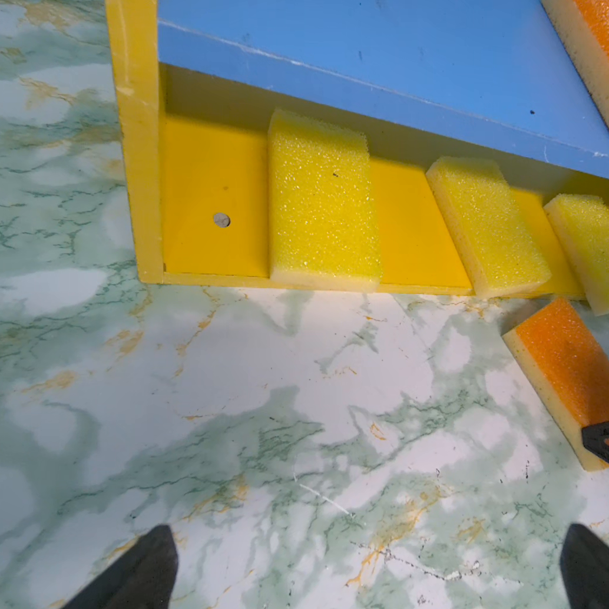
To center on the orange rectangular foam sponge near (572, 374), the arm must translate right.
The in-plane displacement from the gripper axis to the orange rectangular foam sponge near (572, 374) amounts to 7 inches right and 3 inches down.
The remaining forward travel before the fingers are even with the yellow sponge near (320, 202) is 8 inches.
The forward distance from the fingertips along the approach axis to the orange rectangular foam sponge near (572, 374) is 8 inches.
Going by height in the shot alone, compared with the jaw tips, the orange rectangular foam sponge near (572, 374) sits higher.
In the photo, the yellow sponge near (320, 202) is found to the left of the gripper.
